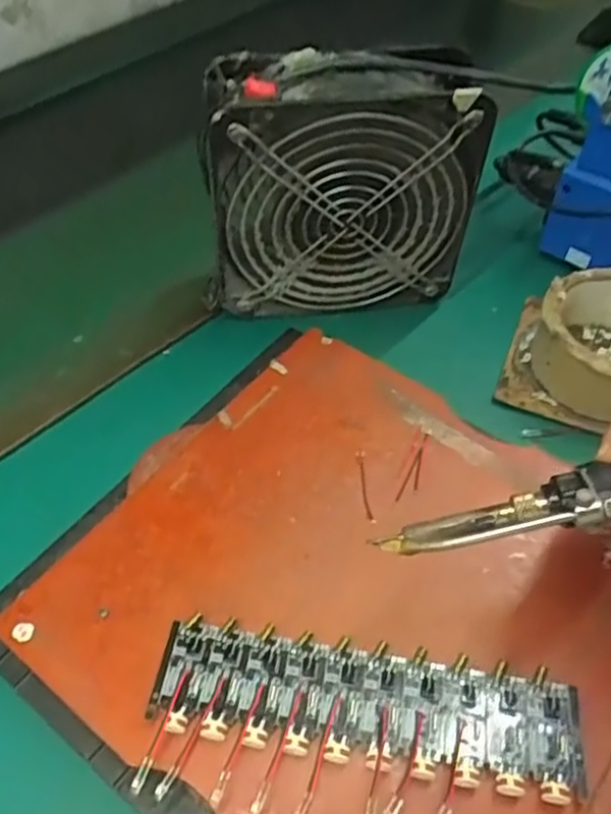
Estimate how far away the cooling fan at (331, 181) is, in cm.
42.0
